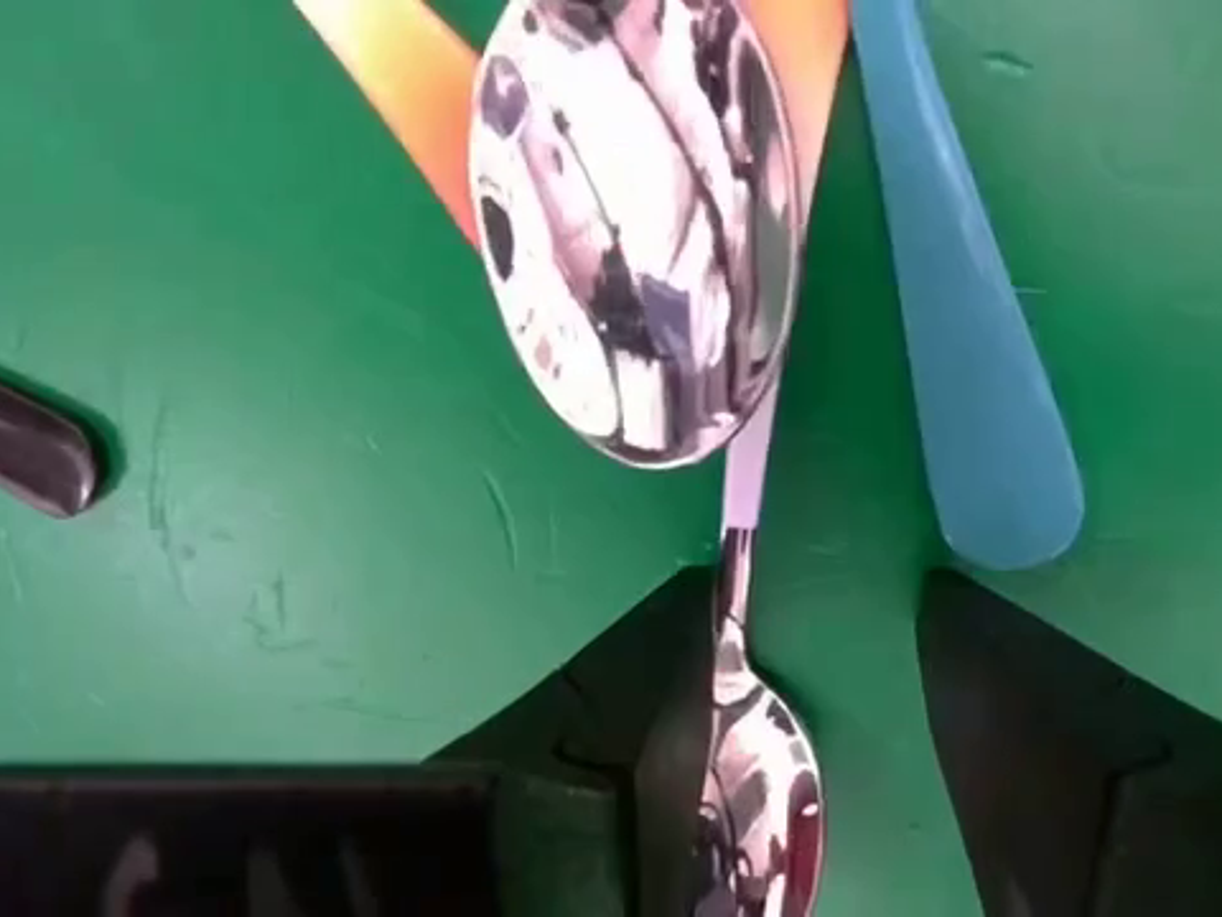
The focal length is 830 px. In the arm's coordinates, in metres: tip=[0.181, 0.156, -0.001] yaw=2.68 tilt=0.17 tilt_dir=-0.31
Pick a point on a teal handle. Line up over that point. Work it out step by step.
Teal handle: pixel (1006, 482)
Where the gripper would land: (818, 583)
Gap right in the image ≈ 0.023 m
Gap up in the image ≈ 0.016 m
Image right, in the arm's axes = (cos(yaw), sin(yaw)) = (cos(2.68), sin(2.68)) = (-0.895, 0.445)
Image up, in the arm's axes = (-sin(yaw), cos(yaw)) = (-0.445, -0.895)
Move = gap right × image right + gap up × image up = 0.023 × (-0.895, 0.445) + 0.016 × (-0.445, -0.895) = (-0.028, -0.004) m
New position = tip + move = (0.181, 0.156) + (-0.028, -0.004) = (0.153, 0.152) m
Distance to move = √((-0.028)² + (-0.004)²) = 0.028 m
Lined up before the move (within 0.02 m)? 0.028 ≥ 0.02, so no
